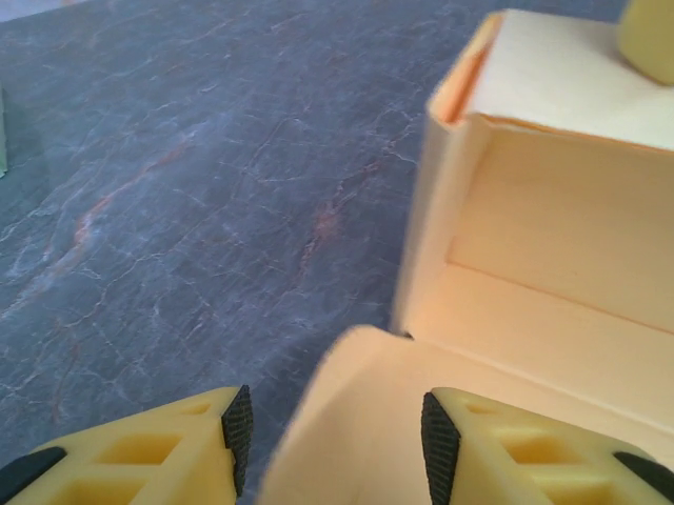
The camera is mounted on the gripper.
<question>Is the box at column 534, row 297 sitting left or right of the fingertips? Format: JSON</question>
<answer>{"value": "right"}</answer>
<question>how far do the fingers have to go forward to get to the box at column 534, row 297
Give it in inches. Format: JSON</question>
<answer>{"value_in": 2.6}</answer>
